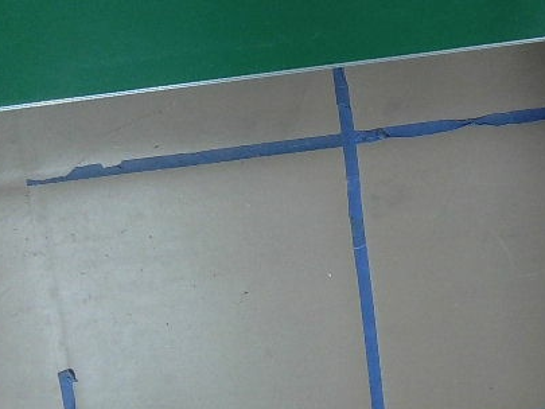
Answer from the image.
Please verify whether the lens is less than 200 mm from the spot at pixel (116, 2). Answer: No
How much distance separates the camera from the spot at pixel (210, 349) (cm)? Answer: Around 50 cm.
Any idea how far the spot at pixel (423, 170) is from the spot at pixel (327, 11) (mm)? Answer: That's roughly 149 mm.
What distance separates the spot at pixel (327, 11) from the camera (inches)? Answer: Somewhere near 15 in.
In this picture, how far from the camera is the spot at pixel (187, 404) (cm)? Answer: About 51 cm from the camera.
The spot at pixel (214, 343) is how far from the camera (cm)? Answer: Close to 50 cm.
